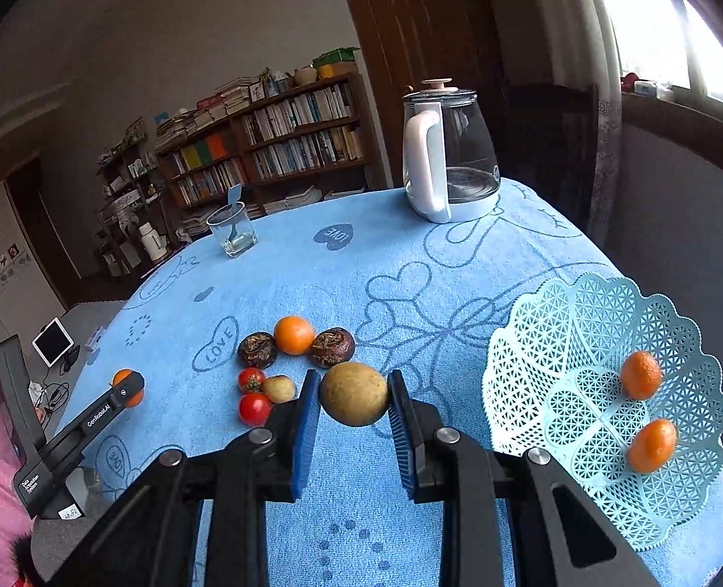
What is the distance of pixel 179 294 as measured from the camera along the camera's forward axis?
1.384ft

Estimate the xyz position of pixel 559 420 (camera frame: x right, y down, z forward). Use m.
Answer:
(0.144, 0.090, 0.169)

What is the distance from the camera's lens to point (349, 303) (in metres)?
0.319

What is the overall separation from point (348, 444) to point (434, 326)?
0.130 m

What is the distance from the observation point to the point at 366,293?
323 millimetres

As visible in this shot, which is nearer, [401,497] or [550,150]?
[401,497]

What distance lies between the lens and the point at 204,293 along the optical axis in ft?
1.314

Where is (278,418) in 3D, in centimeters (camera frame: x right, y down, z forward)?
(-2.6, 3.9, 8.6)

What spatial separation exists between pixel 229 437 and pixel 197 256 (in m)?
0.410

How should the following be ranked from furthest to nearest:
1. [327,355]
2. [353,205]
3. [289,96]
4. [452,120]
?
1. [289,96]
2. [353,205]
3. [452,120]
4. [327,355]

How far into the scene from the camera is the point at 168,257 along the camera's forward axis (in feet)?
5.407

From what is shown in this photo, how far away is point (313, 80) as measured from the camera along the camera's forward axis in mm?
1342

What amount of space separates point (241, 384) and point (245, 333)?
0.291ft

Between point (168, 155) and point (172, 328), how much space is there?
220.6cm

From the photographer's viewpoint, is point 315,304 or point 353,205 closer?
point 315,304

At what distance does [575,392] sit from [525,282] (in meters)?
0.134

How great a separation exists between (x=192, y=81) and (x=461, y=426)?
8.002ft

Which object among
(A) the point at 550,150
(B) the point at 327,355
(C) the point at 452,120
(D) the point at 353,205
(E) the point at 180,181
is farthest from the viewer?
(E) the point at 180,181

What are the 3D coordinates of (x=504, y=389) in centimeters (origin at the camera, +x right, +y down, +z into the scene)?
(9.6, 6.3, 17.7)

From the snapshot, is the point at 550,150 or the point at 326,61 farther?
the point at 326,61

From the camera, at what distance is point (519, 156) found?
1.167 meters

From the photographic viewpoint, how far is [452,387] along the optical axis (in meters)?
0.216

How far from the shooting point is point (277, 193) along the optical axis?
1892mm
